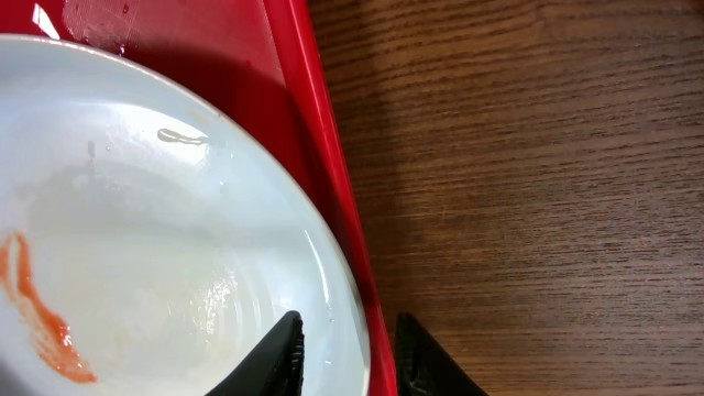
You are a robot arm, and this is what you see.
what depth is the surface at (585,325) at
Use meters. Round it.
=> 0.12
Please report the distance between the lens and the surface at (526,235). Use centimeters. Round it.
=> 12
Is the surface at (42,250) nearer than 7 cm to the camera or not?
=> no
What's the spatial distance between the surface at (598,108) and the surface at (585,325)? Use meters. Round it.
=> 0.07
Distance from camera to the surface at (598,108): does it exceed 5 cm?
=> yes
